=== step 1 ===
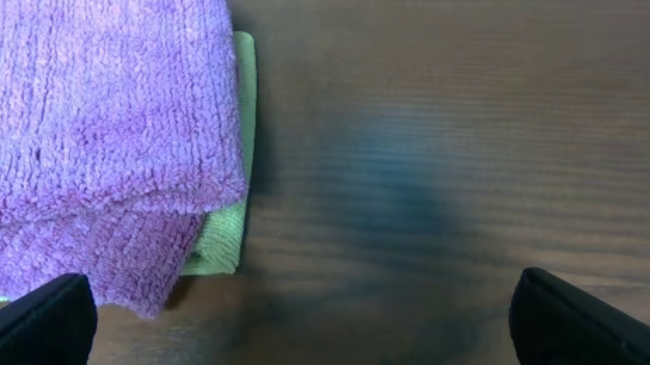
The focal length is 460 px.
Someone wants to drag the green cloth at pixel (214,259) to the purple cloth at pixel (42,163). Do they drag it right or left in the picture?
left

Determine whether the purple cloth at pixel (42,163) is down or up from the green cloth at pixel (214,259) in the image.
up

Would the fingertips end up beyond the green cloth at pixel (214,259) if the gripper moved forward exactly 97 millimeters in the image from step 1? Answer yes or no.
yes

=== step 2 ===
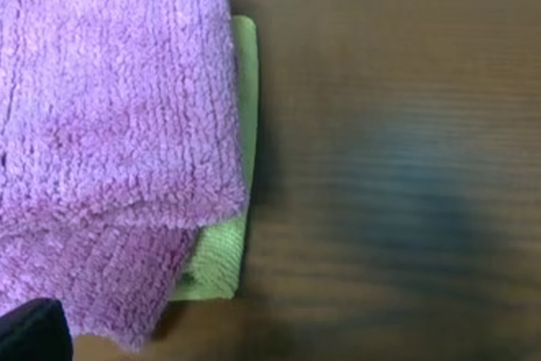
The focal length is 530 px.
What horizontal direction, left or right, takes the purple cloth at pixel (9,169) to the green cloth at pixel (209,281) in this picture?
right

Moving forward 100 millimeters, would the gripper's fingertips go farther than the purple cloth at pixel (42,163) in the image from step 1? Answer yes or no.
yes

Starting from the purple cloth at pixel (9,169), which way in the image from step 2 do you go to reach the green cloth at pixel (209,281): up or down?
down

